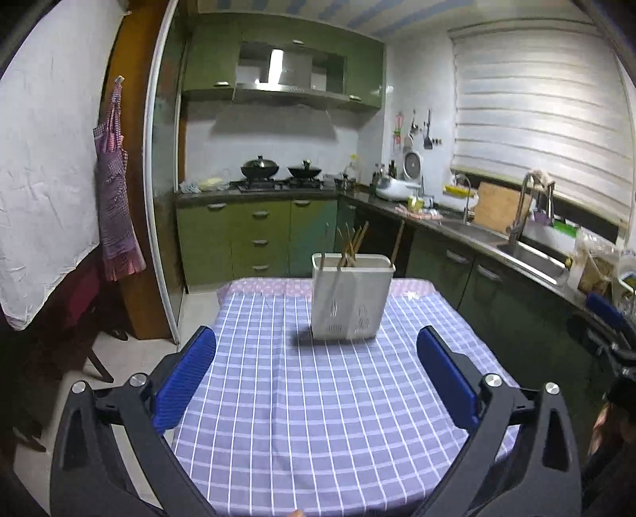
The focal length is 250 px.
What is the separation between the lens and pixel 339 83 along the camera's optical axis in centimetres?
180.7

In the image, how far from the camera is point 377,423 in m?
0.294

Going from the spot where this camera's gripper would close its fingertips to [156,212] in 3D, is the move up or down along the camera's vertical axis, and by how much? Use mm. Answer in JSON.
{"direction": "up", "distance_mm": 301}

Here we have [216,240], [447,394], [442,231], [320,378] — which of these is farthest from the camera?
[216,240]

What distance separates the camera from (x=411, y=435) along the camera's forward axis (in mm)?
268

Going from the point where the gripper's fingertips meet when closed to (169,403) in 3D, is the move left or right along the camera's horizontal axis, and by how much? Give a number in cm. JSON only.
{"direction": "left", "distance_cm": 5.2}

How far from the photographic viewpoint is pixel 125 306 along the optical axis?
115.2cm

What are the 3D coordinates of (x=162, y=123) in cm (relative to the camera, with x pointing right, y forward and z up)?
(-93.9, 111.3, 84.6)

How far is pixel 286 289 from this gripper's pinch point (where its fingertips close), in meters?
0.522

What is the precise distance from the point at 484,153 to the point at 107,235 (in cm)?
230.9

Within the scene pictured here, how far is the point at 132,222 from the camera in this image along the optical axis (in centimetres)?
100.8

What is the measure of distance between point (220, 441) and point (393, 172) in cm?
220.0

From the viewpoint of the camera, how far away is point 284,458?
0.237m

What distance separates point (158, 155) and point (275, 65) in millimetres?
1264

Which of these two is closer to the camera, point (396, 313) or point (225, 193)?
point (396, 313)

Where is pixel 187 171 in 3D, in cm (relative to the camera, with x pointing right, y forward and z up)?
(-116.3, 190.3, 81.2)

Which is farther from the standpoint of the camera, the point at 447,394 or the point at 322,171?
the point at 322,171

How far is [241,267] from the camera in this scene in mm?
1932

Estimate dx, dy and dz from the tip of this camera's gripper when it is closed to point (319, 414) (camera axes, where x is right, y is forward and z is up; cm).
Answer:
(0.6, 18.1, -19.2)

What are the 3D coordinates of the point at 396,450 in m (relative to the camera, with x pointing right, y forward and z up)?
(0.112, 0.248, -0.261)

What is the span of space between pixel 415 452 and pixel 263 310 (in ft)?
1.418

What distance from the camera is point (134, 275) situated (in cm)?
110.9

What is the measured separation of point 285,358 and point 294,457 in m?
0.197

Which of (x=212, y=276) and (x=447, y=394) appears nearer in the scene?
(x=447, y=394)

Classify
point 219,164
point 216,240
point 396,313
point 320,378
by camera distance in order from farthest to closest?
point 219,164, point 216,240, point 396,313, point 320,378

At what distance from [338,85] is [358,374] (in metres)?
2.311

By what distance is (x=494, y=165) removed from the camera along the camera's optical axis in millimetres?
1209
